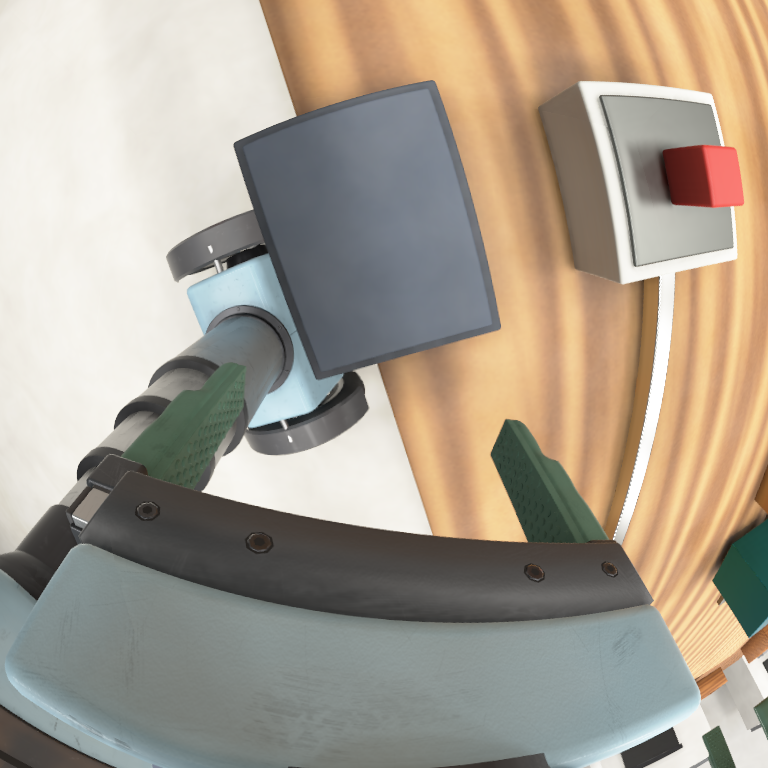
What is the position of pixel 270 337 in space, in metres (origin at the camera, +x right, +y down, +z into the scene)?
(-0.210, -0.086, 0.657)

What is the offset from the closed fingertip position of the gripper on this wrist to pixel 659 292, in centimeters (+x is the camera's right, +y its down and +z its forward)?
(17.5, -6.9, 2.7)

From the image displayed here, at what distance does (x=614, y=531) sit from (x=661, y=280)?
21.8cm

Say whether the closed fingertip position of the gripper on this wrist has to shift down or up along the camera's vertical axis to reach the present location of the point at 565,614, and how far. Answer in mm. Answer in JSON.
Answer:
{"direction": "down", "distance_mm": 29}

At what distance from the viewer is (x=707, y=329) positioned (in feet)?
0.68

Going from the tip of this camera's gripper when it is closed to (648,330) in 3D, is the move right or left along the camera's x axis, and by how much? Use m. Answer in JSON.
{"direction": "right", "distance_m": 0.178}

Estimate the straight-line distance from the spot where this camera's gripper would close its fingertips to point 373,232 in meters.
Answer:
0.08

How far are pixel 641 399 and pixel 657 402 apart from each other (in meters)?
0.01

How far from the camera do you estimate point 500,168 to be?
0.17 m

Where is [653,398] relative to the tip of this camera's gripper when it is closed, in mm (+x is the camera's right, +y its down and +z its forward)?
(191, -2, 57)

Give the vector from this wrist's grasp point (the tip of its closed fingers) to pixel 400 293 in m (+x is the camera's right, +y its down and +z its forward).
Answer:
(0.011, -0.055, 0.016)

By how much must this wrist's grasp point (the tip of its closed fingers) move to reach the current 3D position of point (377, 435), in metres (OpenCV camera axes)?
(-0.018, 0.161, 1.081)

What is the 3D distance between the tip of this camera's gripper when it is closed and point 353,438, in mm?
1102

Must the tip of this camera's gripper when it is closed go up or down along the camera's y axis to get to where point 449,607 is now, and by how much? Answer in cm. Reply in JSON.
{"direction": "down", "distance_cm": 2.3}

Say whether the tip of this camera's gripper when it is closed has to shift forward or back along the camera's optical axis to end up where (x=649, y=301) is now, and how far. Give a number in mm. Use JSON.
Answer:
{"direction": "forward", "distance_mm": 39}

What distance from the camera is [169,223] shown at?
3.023 ft

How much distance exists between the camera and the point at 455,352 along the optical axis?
21.4cm

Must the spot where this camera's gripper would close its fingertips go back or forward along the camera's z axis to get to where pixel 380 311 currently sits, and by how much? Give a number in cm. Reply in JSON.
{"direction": "forward", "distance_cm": 2.0}

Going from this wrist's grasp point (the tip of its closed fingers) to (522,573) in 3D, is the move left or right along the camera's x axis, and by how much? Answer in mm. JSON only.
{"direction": "right", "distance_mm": 29}
